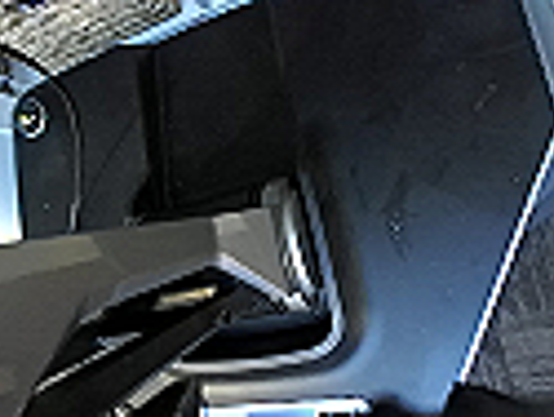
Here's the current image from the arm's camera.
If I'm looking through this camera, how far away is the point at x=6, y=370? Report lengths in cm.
About 11 centimeters.
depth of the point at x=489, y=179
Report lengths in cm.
About 36 centimeters.
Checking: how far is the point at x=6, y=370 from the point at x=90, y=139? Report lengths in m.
About 0.46 meters.
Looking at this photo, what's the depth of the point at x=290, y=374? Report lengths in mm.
About 393 millimeters.
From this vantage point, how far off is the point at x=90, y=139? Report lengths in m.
About 0.51 meters.
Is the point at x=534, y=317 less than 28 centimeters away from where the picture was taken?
No.
